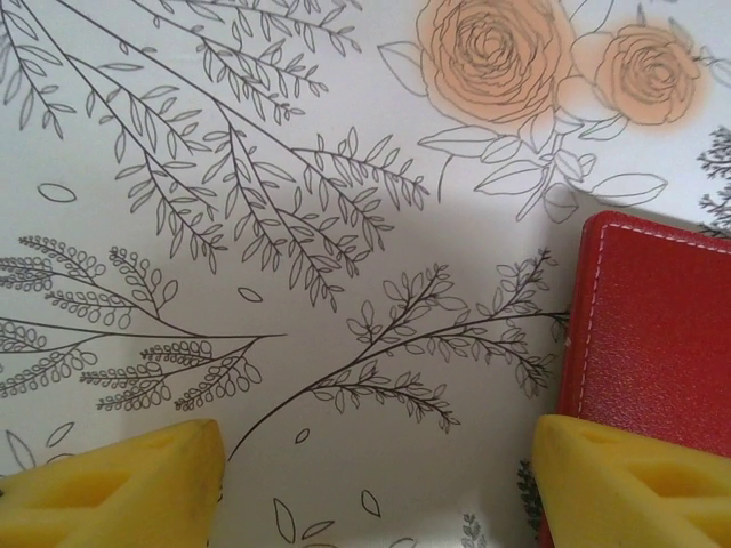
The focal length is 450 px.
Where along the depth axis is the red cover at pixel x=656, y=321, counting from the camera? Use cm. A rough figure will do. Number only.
10
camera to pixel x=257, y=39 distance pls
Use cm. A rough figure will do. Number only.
10
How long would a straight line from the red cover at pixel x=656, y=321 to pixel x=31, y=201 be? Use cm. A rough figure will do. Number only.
14
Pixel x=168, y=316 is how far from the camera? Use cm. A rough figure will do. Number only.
10
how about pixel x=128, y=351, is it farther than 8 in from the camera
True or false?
False.
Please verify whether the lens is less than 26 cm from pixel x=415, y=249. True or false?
True.
